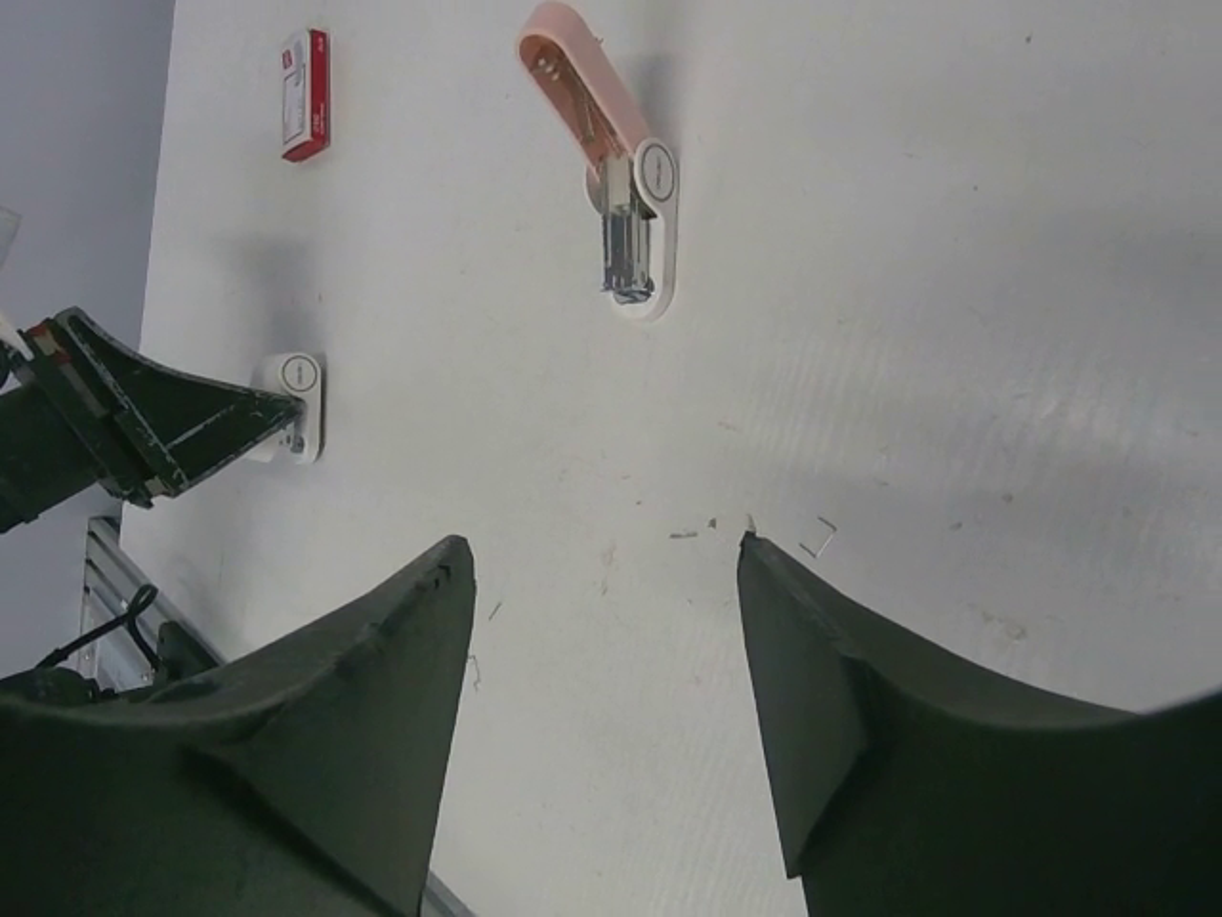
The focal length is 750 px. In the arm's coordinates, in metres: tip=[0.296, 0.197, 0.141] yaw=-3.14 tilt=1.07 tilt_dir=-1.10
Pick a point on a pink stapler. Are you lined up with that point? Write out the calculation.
Pink stapler: at (631, 163)
Spot straight below the gripper: (848, 522)
Offset right in the picture ~ -0.071 m
Offset up in the picture ~ 0.129 m
Picture right, in the arm's axes = (cos(yaw), sin(yaw)) = (cos(-3.14), sin(-3.14)) = (-1.000, -0.002)
Picture up, in the arm's axes = (-sin(yaw), cos(yaw)) = (0.002, -1.000)
Move = offset right * picture right + offset up * picture up = -0.071 * (-1.000, -0.002) + 0.129 * (0.002, -1.000) = (0.071, -0.129) m
New position = tip + move = (0.296, 0.197) + (0.071, -0.129) = (0.367, 0.068) m
Length of the move = sqrt(0.071**2 + (-0.129)**2) = 0.147 m
Lined up (within 0.02 m)? 0.147 >= 0.02, so no
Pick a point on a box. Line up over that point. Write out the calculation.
Box: at (308, 52)
Spot straight below the gripper: (848, 522)
Offset right in the picture ~ -0.323 m
Offset up in the picture ~ 0.267 m
Picture right, in the arm's axes = (cos(yaw), sin(yaw)) = (cos(-3.14), sin(-3.14)) = (-1.000, -0.002)
Picture up, in the arm's axes = (-sin(yaw), cos(yaw)) = (0.002, -1.000)
Move = offset right * picture right + offset up * picture up = -0.323 * (-1.000, -0.002) + 0.267 * (0.002, -1.000) = (0.324, -0.266) m
New position = tip + move = (0.296, 0.197) + (0.324, -0.266) = (0.620, -0.069) m
Length of the move = sqrt(0.324**2 + (-0.266)**2) = 0.419 m
Lined up before moving (within 0.02 m)? 0.419 >= 0.02, so no
